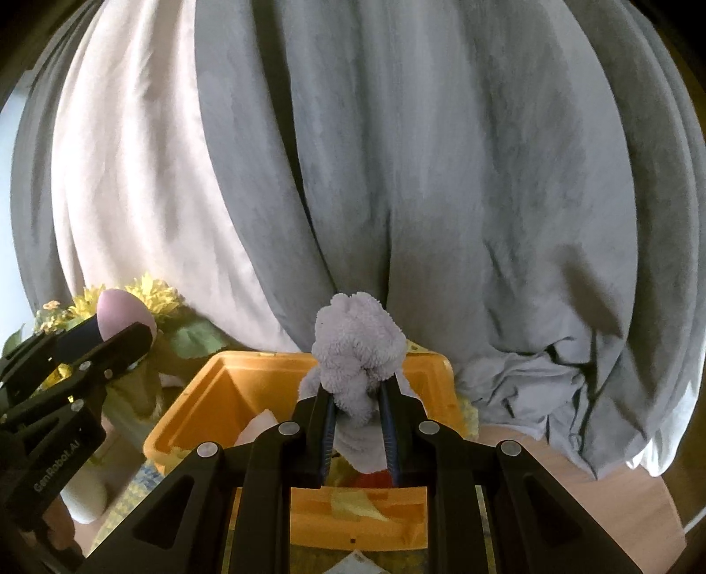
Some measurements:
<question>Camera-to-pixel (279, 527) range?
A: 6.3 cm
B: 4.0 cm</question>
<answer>B</answer>
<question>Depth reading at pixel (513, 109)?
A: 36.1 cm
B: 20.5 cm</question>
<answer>B</answer>
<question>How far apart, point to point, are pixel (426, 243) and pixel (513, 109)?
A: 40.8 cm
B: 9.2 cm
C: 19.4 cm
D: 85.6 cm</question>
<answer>C</answer>
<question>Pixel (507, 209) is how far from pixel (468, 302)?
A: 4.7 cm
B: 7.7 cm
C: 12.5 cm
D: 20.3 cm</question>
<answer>C</answer>
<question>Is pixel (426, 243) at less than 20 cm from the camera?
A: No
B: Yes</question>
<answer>A</answer>
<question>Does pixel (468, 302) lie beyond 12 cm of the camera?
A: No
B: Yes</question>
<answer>B</answer>
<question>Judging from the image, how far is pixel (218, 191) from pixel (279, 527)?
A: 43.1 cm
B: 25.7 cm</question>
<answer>A</answer>
